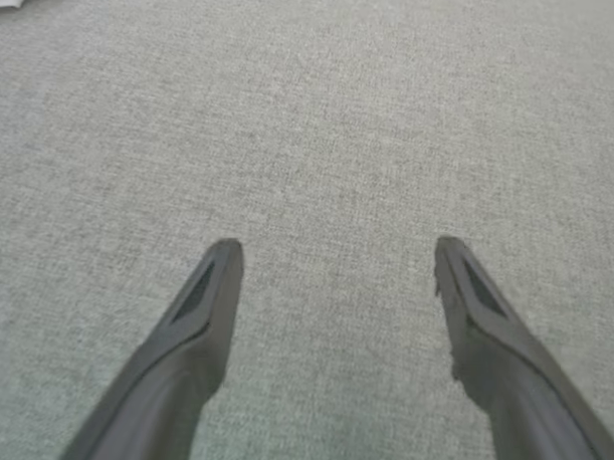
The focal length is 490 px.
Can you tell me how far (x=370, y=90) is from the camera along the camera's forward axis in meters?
0.201

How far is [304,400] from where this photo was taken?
0.409 feet

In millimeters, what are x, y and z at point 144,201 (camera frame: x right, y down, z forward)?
(-50, -9, 154)

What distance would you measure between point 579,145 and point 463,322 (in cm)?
14.8

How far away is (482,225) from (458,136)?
45 mm

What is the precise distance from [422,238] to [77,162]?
113 millimetres

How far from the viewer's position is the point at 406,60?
221 millimetres

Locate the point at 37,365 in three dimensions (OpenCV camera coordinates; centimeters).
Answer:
(-6.6, 3.3, 12.4)

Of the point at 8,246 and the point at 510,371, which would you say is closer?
the point at 510,371

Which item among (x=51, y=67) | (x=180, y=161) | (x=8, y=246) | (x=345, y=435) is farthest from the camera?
(x=51, y=67)

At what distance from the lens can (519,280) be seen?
149mm

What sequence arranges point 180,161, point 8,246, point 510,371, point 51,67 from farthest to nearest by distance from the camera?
1. point 51,67
2. point 180,161
3. point 8,246
4. point 510,371

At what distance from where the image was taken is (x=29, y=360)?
125 millimetres

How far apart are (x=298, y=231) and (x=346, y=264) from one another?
18 millimetres

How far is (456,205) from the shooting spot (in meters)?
0.166

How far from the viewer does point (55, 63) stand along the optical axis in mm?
191

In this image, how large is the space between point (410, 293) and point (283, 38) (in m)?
0.138

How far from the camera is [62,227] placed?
14.7cm

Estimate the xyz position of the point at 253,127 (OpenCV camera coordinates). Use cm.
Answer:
(-1.9, -3.8, 17.9)

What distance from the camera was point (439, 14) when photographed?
26.0 centimetres

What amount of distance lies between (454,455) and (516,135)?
0.129m

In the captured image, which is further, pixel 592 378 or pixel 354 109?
pixel 354 109

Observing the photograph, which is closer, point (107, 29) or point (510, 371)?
point (510, 371)
